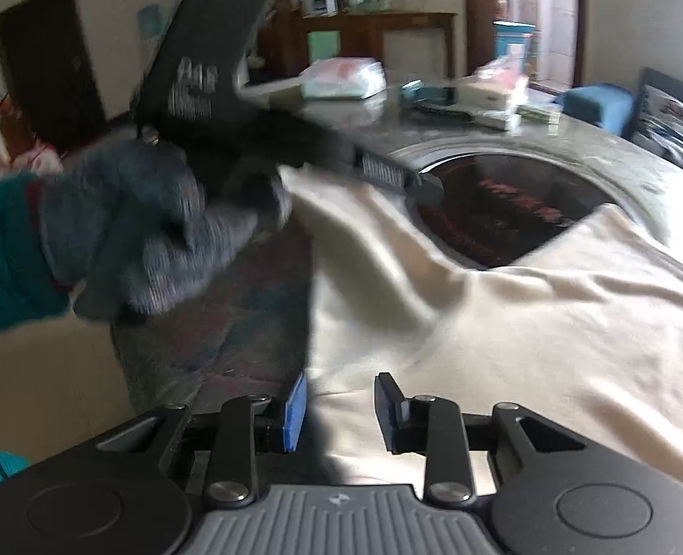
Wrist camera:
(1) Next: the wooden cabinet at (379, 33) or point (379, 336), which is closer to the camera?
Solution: point (379, 336)
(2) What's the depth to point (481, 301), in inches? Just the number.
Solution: 8.1
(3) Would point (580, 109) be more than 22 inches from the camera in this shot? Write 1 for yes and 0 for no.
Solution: 1
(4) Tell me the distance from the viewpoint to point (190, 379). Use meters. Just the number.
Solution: 0.198
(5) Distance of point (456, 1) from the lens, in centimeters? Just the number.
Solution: 193.7
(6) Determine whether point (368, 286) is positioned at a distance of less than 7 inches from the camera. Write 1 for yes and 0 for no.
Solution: 0
